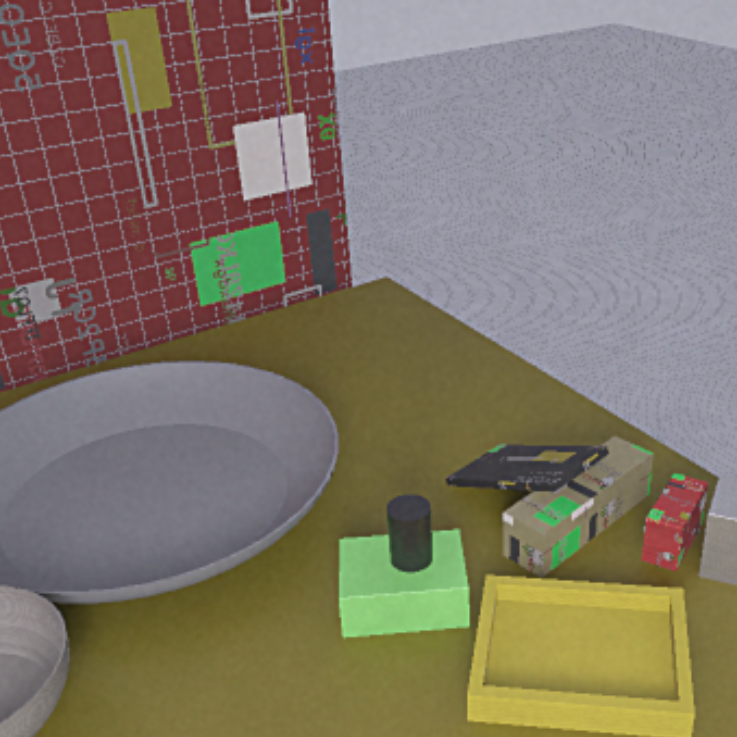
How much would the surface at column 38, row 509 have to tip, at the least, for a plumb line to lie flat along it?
around 90 deg
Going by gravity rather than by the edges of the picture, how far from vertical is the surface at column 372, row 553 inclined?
around 90 deg
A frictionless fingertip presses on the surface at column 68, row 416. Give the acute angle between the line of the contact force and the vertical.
around 40 deg
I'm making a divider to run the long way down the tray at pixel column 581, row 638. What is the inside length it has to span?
around 0.101 meters
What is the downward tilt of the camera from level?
around 29 deg
